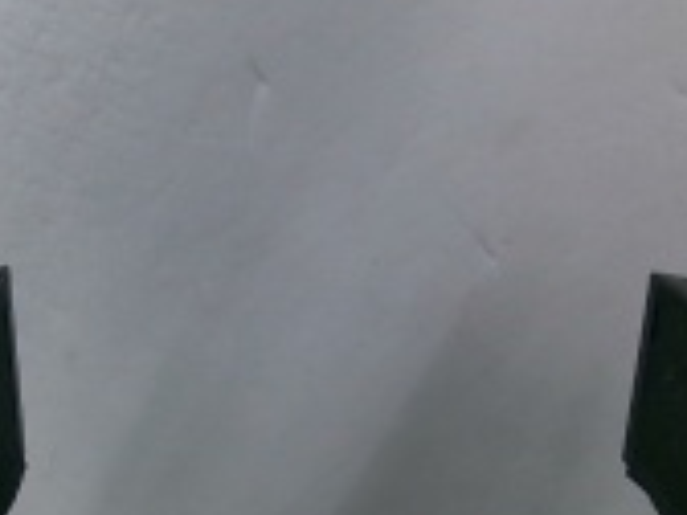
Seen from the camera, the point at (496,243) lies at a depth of 14.2 centimeters.
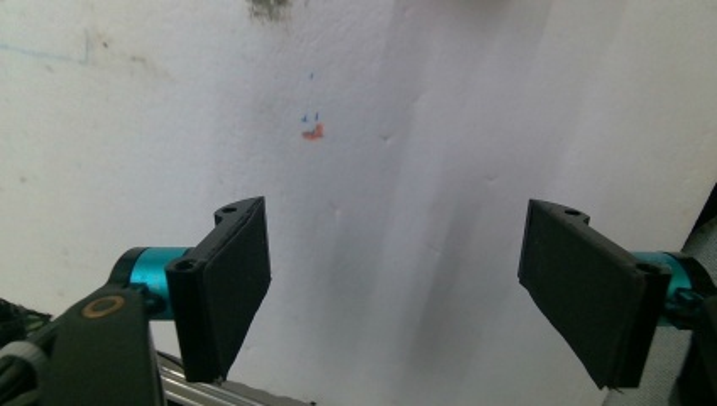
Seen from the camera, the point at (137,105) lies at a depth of 16.1 centimeters.
